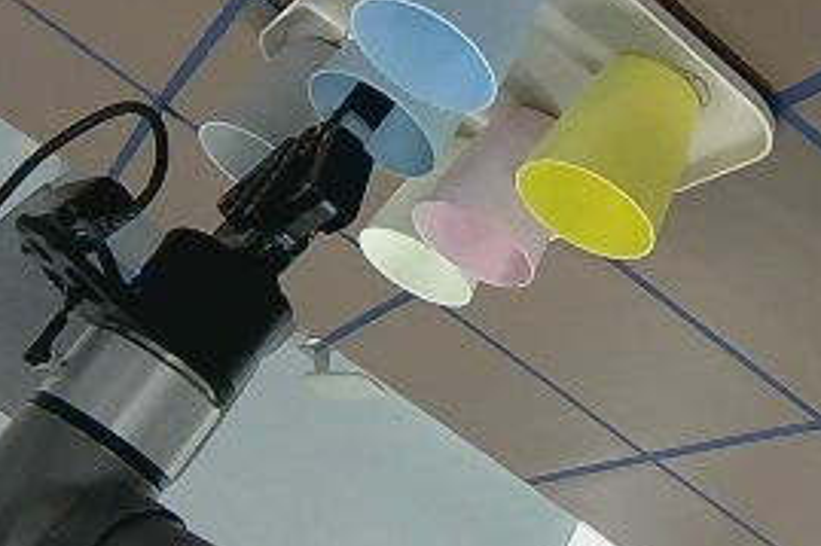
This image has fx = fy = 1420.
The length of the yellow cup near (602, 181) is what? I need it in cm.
10.1

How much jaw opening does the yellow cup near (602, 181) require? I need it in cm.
6.6

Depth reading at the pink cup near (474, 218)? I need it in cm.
76.3

